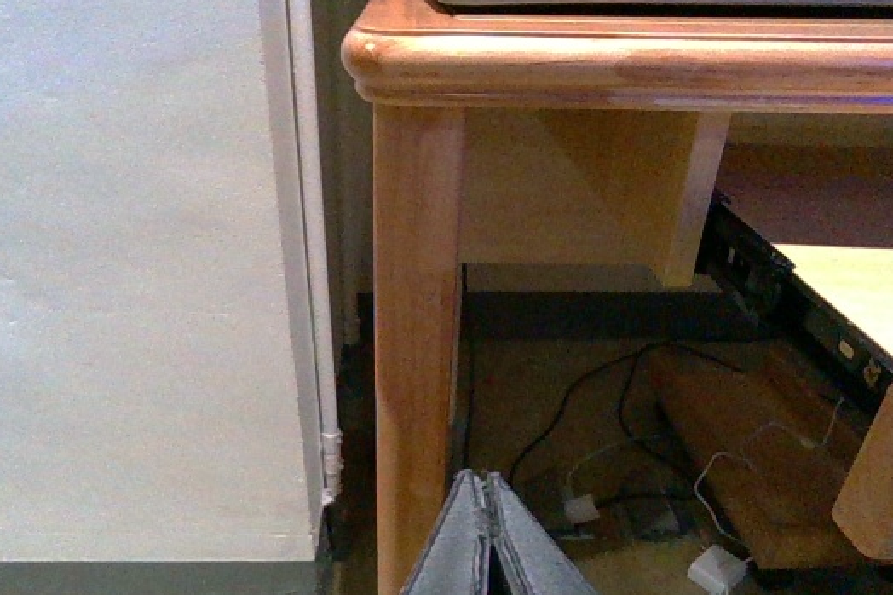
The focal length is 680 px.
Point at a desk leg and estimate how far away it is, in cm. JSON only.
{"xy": [418, 140], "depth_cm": 27.4}
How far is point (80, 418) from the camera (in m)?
0.714
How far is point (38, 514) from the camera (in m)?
0.788
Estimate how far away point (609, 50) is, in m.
0.241
